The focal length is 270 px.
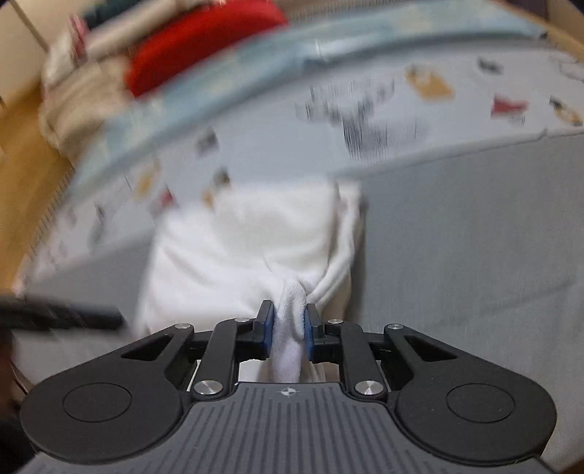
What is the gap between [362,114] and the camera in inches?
15.40

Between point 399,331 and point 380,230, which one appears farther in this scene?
point 380,230

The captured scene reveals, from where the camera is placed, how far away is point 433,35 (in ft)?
1.489

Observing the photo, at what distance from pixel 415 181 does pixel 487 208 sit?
9.1cm

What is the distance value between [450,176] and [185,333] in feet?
1.012

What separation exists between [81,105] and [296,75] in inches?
35.30

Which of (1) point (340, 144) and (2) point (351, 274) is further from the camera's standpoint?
(1) point (340, 144)

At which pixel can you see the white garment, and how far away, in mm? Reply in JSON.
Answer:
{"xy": [241, 252], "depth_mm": 227}

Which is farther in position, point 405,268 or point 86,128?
point 86,128

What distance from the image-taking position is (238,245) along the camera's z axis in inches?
9.14

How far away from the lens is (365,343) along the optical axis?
0.262 feet

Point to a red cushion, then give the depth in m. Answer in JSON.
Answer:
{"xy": [197, 47], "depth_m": 0.639}

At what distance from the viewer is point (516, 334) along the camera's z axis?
162mm

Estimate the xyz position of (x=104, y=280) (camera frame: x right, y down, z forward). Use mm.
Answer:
(-355, 69, 434)

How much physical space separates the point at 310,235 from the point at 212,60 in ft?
2.574

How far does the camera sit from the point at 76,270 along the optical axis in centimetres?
51.5

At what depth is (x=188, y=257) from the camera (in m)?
0.239

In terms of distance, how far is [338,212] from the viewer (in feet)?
0.760

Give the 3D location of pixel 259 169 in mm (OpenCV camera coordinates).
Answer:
(-47, -117, 410)
